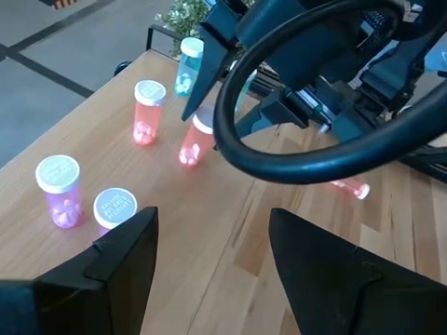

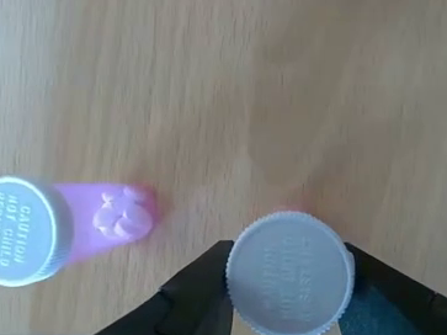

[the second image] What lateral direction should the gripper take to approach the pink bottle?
left

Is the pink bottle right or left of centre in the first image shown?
left

